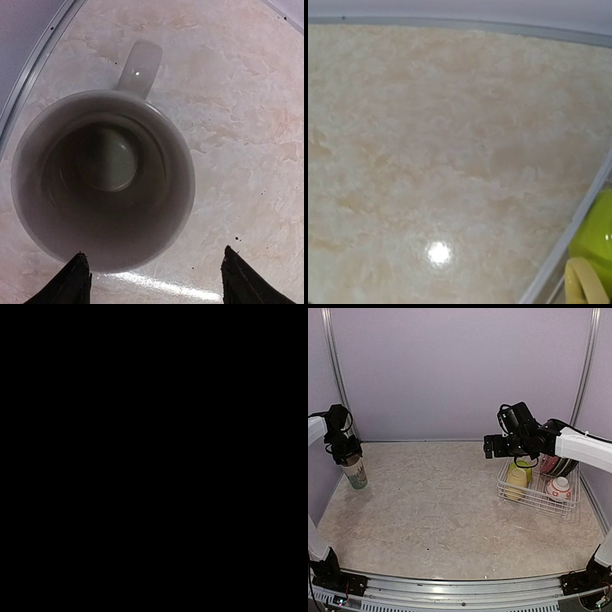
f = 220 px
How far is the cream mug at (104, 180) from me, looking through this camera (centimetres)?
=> 23.4 centimeters
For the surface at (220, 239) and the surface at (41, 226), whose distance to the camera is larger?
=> The surface at (220, 239)
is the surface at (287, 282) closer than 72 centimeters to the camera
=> Yes
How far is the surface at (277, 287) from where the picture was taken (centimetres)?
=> 29.5 centimeters
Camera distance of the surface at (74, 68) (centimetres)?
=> 22.6 centimeters
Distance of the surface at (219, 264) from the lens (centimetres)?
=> 26.9 centimeters
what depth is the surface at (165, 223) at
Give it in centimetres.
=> 12.2 centimeters
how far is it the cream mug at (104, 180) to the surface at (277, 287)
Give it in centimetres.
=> 34.2 centimeters
